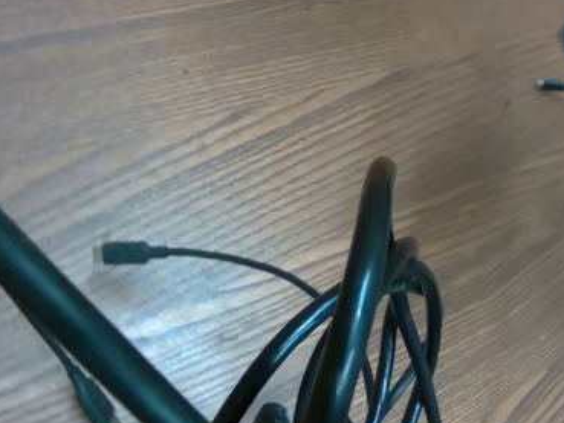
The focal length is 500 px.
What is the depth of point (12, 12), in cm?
33.6
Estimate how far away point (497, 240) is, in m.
0.420
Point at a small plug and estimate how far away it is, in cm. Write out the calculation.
Pixel: (116, 252)
Opposite edges: (95, 253), (167, 253)
Size in the image = 167 - 95 = 72 px
Actual size ≈ 4.2 cm
Depth = focal length × actual size / size in the image = 500 × 4.2 / 72 = 29.2 cm
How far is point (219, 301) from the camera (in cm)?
31.9
